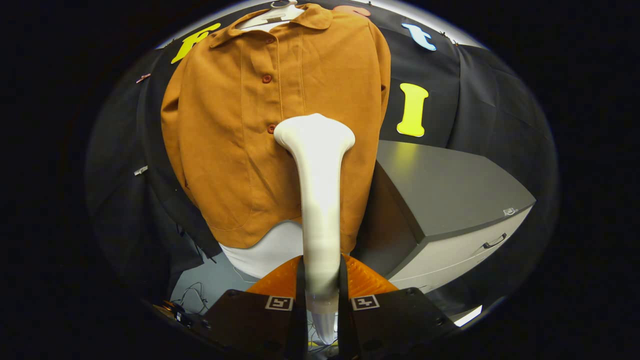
Operator: Do you think the orange-brown buttoned shirt near (239, 130) or the spot near (264, 252) is closer to the camera?
Robot: orange-brown buttoned shirt
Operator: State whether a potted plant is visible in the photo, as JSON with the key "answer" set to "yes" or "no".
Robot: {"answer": "no"}
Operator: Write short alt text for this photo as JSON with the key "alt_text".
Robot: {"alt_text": "Fisheye view of a gripper holding a long white object in front of a hanging orange-brown shirt, with a grey cabinet to the right and colourful letters on a black backdrop."}
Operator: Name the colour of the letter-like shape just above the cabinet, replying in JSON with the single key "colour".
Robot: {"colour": "yellow"}
